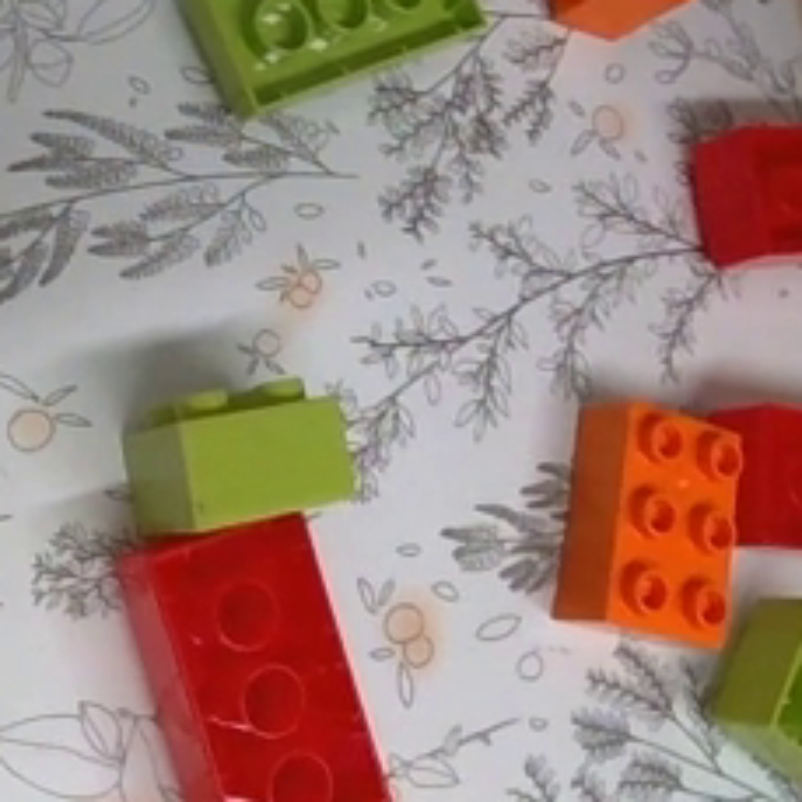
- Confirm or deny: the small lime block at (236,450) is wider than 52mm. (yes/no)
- no
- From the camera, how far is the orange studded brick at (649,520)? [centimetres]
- roughly 28.6cm
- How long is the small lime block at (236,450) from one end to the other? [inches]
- roughly 1.7in
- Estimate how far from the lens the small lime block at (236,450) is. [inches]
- roughly 9.4in
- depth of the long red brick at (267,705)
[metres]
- roughly 0.241m
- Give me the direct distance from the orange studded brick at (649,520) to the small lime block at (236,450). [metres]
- roughly 0.099m
